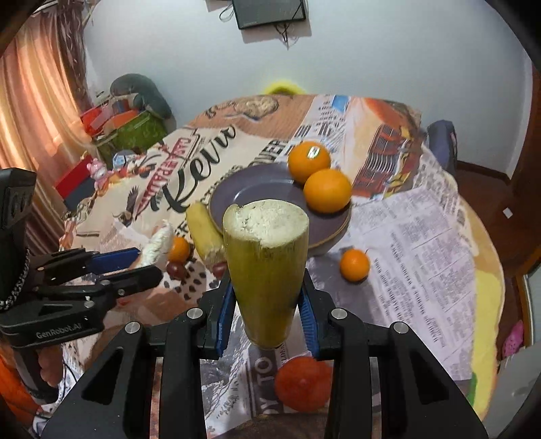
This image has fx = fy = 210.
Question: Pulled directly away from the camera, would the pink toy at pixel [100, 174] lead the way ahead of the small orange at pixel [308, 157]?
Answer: Yes.

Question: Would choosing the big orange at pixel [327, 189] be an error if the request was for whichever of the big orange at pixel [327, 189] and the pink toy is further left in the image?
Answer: Yes.

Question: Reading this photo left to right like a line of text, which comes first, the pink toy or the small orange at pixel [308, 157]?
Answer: The pink toy.

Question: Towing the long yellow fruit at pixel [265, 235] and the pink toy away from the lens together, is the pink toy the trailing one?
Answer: No.

